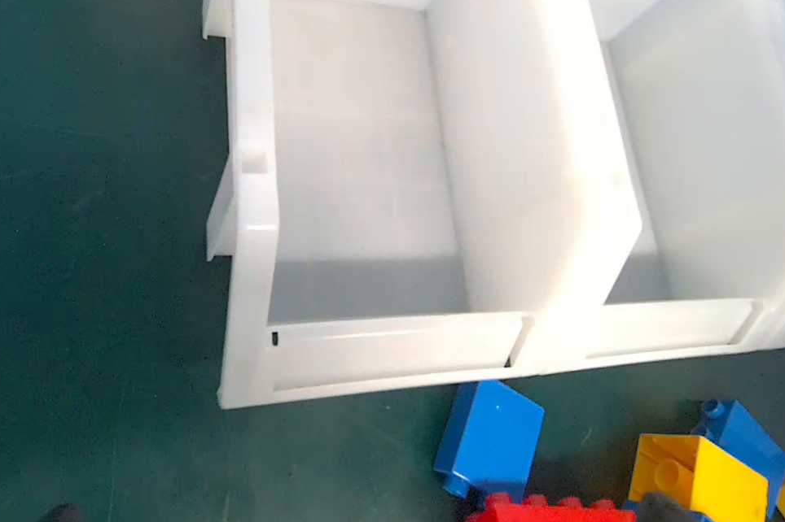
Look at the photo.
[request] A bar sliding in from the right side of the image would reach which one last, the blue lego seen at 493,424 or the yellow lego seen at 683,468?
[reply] the blue lego
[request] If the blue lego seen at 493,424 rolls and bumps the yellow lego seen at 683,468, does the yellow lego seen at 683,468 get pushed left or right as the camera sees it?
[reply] right
